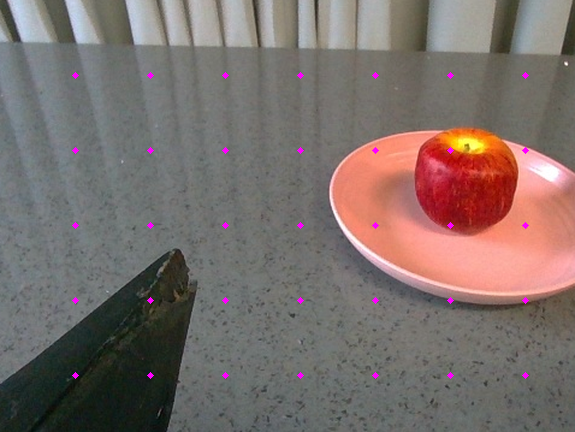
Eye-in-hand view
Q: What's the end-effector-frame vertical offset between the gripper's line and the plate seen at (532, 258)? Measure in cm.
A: down: 15.5
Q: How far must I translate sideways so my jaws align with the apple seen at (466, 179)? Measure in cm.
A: right: 7.4
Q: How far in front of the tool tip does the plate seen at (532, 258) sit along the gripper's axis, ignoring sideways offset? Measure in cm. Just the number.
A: 17.0
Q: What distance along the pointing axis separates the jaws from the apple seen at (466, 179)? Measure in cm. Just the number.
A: 18.3
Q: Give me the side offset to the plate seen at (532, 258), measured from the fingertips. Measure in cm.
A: right: 12.4
